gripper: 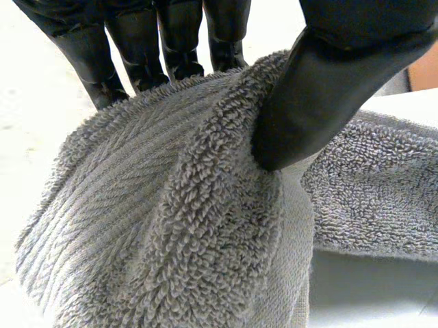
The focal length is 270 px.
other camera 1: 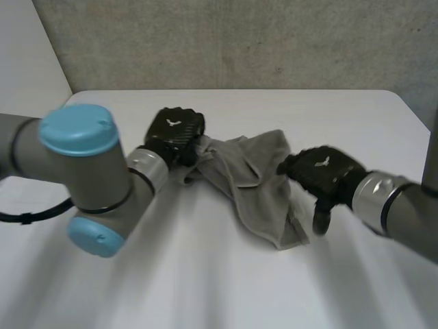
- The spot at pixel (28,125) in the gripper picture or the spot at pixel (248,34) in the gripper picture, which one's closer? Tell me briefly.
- The spot at pixel (28,125) in the gripper picture, by the look of it.
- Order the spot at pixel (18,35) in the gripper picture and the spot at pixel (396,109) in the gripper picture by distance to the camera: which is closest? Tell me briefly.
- The spot at pixel (18,35) in the gripper picture is in front.
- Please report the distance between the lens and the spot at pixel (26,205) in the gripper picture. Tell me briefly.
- It's about 20.1in away.
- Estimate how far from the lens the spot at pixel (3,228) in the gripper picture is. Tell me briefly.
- Looks like 19.5in.
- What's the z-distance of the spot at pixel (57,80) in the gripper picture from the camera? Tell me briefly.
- I'd estimate 20.6in.
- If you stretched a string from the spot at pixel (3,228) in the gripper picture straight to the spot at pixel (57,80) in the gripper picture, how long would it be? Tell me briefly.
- Straight line: 11.8in.
